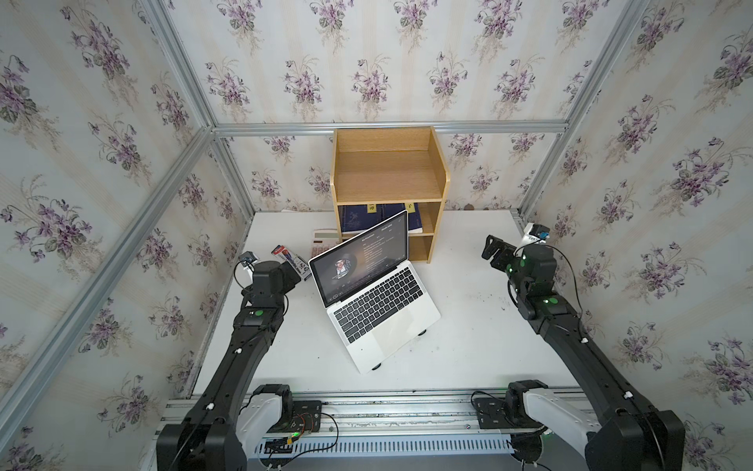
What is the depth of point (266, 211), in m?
1.251
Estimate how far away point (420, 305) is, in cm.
89.7
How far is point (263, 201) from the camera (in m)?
1.234
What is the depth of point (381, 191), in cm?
82.9
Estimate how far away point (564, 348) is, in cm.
51.1
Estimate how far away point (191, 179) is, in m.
0.894
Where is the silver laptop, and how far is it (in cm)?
(368, 284), 86.4 cm
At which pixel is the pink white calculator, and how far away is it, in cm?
(322, 239), 109.8 cm
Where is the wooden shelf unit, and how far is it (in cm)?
(407, 167), 91.5 cm
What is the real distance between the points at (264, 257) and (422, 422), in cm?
75.3
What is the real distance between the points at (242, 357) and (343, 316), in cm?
35.6
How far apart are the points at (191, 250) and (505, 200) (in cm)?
120.7
